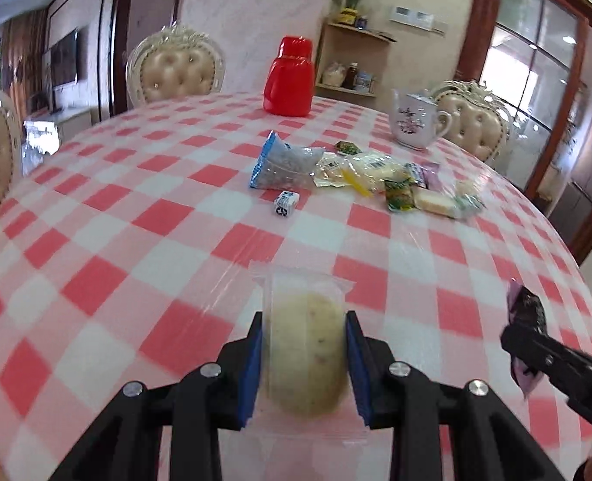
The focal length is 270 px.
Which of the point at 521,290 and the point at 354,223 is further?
the point at 354,223

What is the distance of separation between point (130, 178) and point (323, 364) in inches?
14.86

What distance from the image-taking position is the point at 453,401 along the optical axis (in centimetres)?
6.2

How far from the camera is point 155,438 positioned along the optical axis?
55 millimetres

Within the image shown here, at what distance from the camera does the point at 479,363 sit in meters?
0.180

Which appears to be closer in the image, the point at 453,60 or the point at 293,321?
the point at 293,321

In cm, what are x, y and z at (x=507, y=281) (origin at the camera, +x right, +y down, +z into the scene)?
(28.5, 5.2, 27.4)

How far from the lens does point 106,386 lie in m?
0.129

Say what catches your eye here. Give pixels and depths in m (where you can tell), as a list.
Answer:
- white floral teapot [416, 118]: 0.588 m
- checked table [134, 212]: 0.277 m
- chocolate packet [525, 309]: 0.116 m
- small white packet [285, 203]: 0.302 m
- clear wrapper [306, 350]
- red jug [289, 77]: 0.616 m

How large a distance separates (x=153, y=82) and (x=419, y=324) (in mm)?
1387

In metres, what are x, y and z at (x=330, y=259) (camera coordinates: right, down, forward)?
(0.034, 0.019, 0.261)

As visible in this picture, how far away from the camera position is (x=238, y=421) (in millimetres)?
63

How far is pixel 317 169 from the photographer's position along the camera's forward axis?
1.222ft

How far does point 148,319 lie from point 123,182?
25.0 cm

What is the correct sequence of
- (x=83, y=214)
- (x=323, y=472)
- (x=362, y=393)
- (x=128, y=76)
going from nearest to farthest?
(x=362, y=393) < (x=323, y=472) < (x=83, y=214) < (x=128, y=76)

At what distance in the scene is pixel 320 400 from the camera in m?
0.098

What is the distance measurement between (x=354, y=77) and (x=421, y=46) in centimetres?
47.6

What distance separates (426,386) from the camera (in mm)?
65
